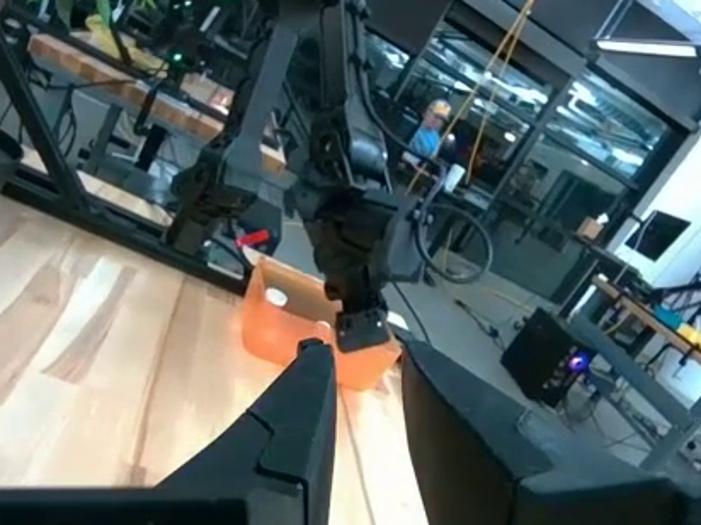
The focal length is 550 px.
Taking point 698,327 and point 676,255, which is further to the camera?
point 676,255

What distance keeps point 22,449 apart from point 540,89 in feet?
16.520

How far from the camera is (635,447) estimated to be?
3.341 m

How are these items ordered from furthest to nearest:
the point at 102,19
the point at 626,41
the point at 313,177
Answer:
the point at 626,41 > the point at 102,19 > the point at 313,177

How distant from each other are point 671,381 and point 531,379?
767mm

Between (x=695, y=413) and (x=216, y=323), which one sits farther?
(x=695, y=413)

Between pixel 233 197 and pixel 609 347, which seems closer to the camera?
pixel 233 197

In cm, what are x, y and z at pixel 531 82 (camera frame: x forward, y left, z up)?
(475.7, -151.4, 151.1)

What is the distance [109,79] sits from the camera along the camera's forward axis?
1.524 m

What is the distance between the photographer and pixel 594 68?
479.9 centimetres

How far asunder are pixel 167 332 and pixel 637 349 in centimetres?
360.2

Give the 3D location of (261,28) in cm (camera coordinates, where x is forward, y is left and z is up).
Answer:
(64.4, 10.4, 27.1)

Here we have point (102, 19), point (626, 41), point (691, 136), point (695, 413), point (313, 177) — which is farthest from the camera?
point (691, 136)

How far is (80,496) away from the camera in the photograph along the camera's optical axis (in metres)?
0.035

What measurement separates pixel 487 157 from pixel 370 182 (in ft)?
15.122

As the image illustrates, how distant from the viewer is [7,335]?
1.441 feet

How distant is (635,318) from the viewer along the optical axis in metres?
3.547

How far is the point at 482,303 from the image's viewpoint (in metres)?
4.673

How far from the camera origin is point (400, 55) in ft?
14.806

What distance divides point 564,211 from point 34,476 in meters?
5.310

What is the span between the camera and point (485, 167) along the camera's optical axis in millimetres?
4956

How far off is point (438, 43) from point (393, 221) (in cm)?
440.5

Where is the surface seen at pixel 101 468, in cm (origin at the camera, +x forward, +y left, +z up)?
(37.7, 17.4, -14.4)
